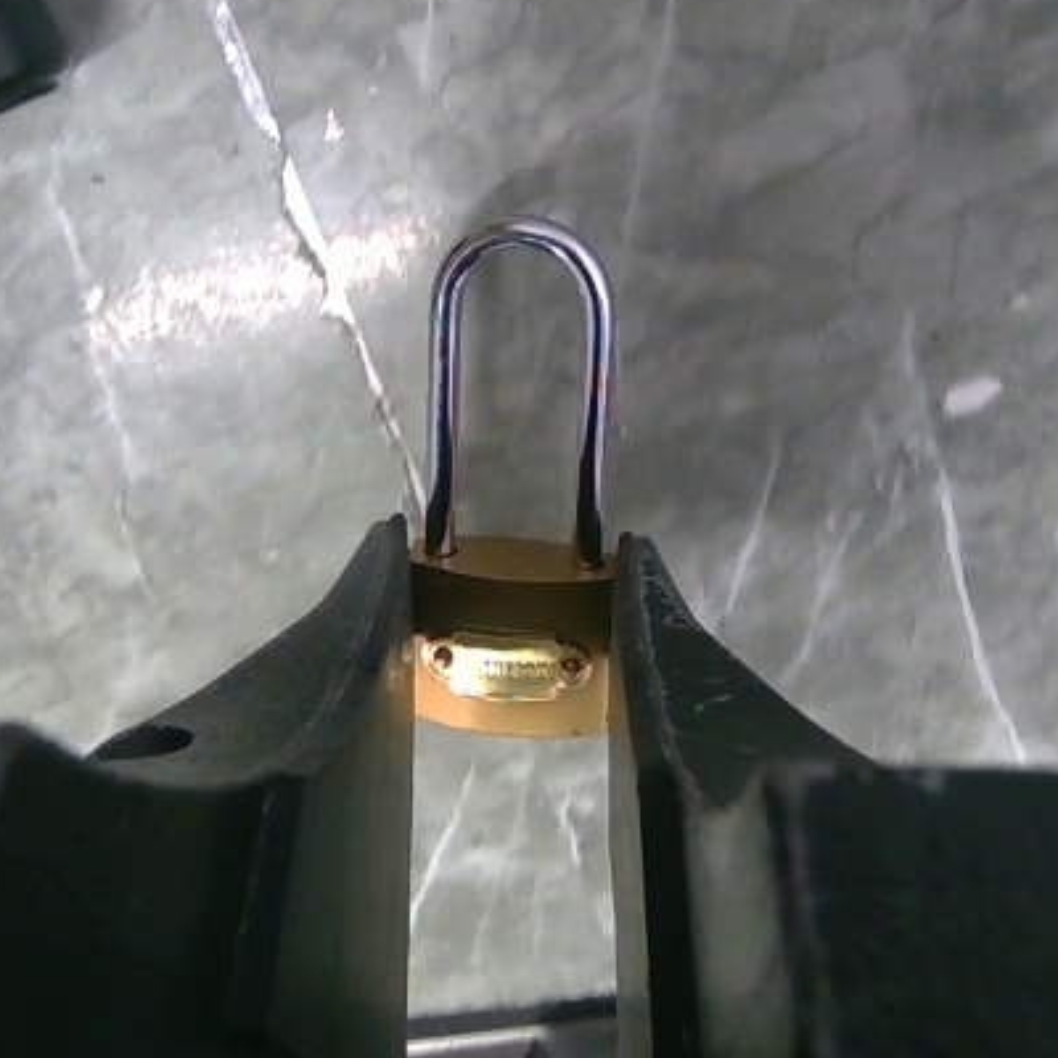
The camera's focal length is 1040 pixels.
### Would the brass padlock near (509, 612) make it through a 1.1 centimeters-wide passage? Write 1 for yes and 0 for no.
0

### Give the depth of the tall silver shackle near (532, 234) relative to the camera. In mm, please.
138 millimeters

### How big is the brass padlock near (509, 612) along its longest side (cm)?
7.3 centimeters

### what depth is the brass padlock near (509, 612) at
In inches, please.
5.7 inches

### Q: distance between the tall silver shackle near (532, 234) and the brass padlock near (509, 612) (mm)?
52 millimeters

